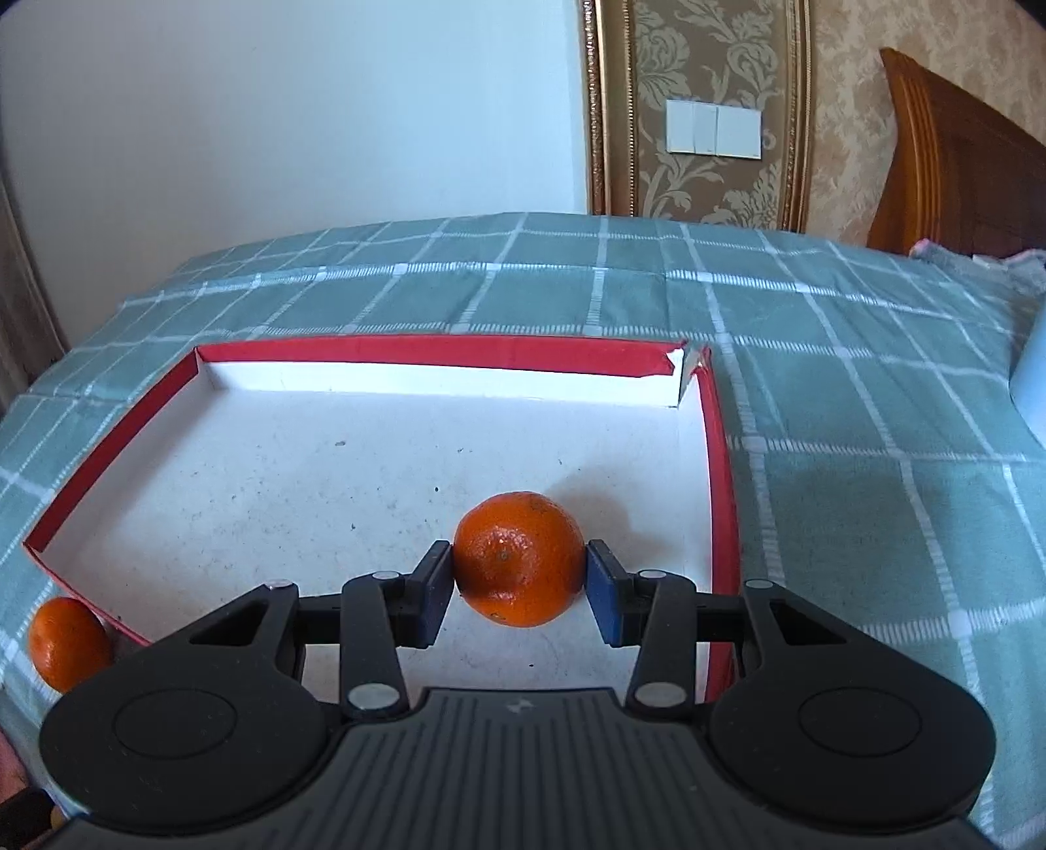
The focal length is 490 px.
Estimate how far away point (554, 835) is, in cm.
3.5
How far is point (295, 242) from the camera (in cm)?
56.3
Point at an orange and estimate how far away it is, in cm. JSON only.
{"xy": [517, 544], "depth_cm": 13.1}
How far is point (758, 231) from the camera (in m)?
0.474
